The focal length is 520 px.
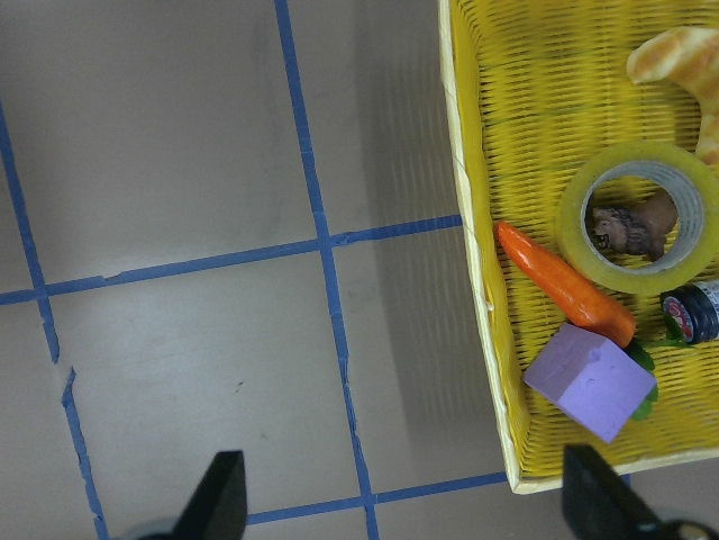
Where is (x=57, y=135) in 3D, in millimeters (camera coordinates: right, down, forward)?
(-245, -110, 420)

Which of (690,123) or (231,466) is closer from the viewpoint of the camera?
(231,466)

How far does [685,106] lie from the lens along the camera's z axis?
0.422 metres

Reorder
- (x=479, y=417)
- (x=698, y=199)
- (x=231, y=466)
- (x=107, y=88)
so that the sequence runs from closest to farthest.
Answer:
(x=231, y=466) < (x=698, y=199) < (x=107, y=88) < (x=479, y=417)

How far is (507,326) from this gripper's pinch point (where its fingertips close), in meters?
0.281

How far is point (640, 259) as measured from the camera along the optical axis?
0.436m

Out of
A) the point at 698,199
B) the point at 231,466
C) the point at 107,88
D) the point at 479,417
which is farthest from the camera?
the point at 479,417

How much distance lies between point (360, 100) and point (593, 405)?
0.969ft

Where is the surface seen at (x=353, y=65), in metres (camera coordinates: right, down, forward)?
(-0.006, -0.165, 0.417)

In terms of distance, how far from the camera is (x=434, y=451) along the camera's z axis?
1.528 feet

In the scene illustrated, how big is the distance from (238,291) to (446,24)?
0.261 m

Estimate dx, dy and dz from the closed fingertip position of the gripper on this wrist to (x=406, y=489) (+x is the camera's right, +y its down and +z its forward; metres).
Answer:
(0.028, 0.139, 0.310)

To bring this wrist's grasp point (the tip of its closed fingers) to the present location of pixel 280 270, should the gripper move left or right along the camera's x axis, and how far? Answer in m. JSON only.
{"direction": "left", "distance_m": 0.080}

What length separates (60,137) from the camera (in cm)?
42.0

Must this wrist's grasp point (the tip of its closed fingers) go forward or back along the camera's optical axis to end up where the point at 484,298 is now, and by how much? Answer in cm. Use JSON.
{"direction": "forward", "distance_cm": 21.6}

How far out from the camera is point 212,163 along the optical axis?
0.426 metres

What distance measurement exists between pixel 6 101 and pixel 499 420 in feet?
1.506

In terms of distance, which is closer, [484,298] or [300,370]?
[484,298]

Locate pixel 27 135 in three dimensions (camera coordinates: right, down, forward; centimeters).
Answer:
(-26.9, -11.0, 41.9)

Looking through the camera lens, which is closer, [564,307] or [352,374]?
[564,307]

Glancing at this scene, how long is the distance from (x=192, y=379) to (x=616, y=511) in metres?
0.395

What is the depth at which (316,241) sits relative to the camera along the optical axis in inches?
17.19

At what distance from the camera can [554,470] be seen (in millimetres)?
399

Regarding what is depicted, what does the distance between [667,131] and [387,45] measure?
0.788 feet

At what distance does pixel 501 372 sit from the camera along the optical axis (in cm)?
38.6

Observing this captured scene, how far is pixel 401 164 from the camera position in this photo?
0.429m

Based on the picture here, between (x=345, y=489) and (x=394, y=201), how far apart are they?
0.853 ft
